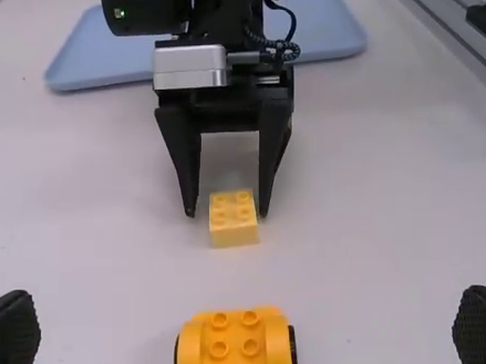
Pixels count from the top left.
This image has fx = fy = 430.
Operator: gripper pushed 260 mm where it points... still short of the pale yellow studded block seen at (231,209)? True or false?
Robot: false
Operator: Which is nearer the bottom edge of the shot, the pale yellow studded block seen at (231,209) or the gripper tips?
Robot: the gripper tips
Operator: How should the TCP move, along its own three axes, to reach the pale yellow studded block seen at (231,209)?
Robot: left by 10 mm / down by 93 mm / forward by 183 mm
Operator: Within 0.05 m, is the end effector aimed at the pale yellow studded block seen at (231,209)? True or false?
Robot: false
